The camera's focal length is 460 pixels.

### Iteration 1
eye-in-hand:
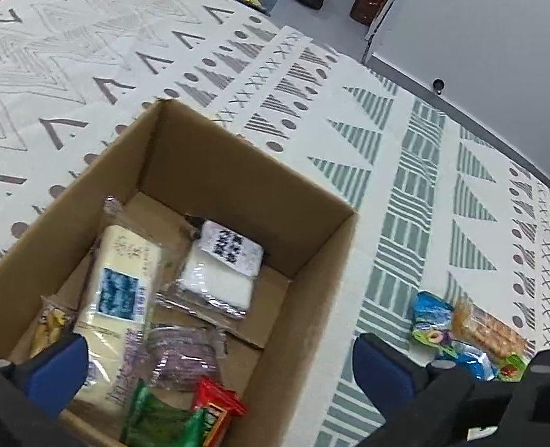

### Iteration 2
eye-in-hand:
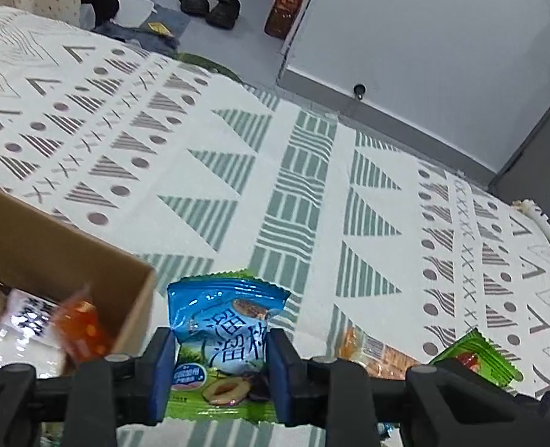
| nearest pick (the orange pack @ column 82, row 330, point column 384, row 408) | Point column 384, row 408. |
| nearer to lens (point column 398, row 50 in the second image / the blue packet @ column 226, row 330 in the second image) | The blue packet @ column 226, row 330 in the second image. |
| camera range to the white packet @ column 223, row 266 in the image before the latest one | 30 cm. |
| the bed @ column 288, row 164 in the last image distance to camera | 50 cm. |
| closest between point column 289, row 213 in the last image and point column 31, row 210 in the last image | Point column 31, row 210 in the last image. |
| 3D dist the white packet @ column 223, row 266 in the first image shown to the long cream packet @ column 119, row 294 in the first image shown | 7 cm. |
